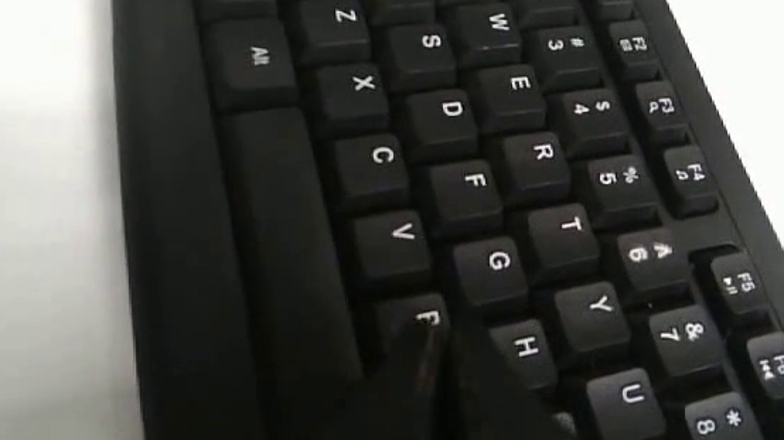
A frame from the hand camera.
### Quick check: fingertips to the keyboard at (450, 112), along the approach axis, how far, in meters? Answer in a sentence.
The keyboard at (450, 112) lies ahead of the gripper tips, along the gripper axis, by 0.058 m.

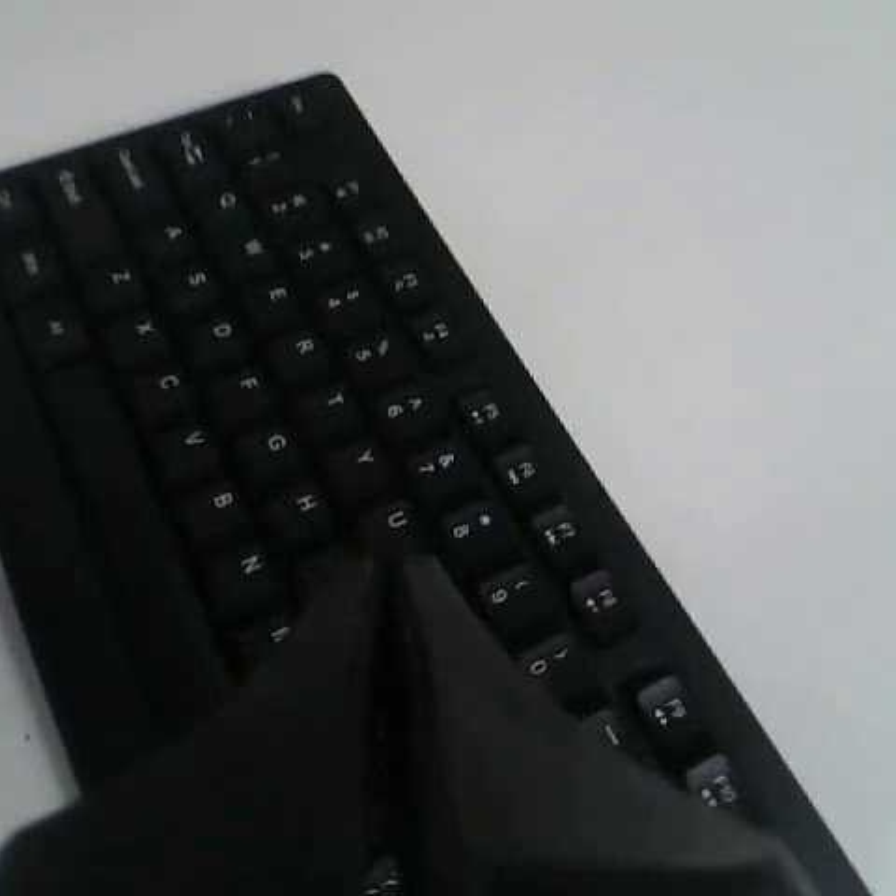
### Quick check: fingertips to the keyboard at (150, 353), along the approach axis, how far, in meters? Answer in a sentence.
The keyboard at (150, 353) lies ahead of the gripper tips, along the gripper axis, by 0.141 m.

